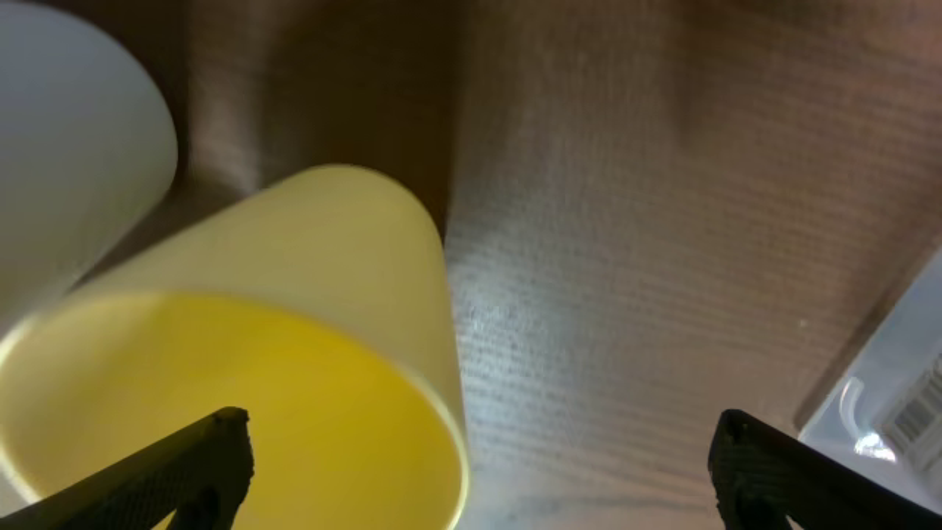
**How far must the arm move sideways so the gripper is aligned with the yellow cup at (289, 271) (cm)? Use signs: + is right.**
-3

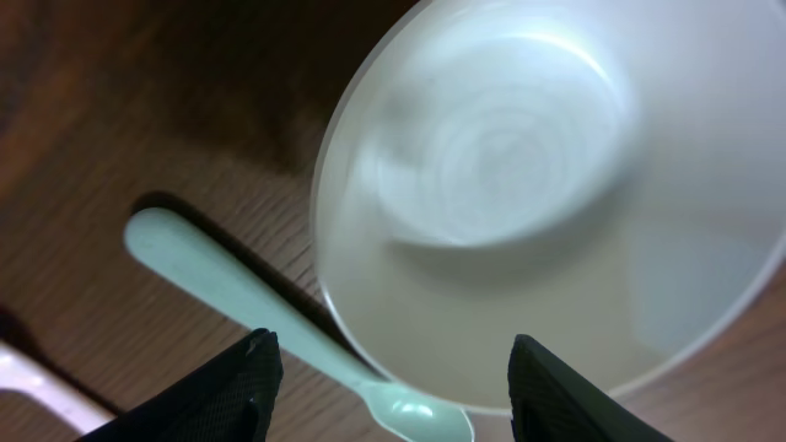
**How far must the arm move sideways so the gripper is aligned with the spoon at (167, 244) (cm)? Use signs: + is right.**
-7

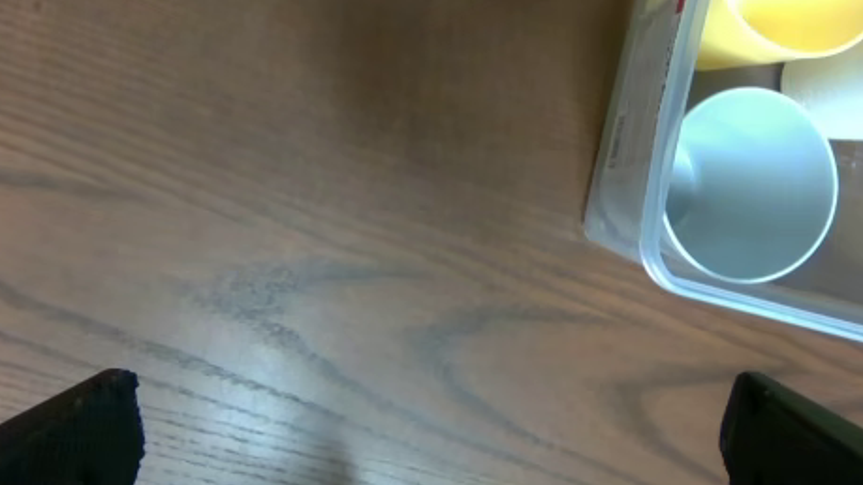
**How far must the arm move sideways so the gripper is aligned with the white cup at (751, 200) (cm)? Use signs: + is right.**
+15

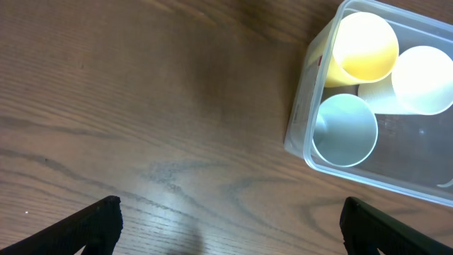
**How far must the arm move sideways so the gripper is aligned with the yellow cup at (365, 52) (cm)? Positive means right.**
+16

